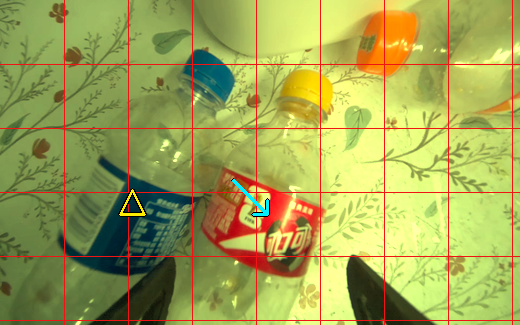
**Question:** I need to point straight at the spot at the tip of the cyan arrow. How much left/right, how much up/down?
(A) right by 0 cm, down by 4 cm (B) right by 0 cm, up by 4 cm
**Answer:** (B) right by 0 cm, up by 4 cm

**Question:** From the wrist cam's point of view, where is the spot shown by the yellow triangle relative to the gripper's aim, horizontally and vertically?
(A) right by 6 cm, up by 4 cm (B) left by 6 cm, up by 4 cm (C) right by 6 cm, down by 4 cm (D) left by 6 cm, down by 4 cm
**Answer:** (B) left by 6 cm, up by 4 cm

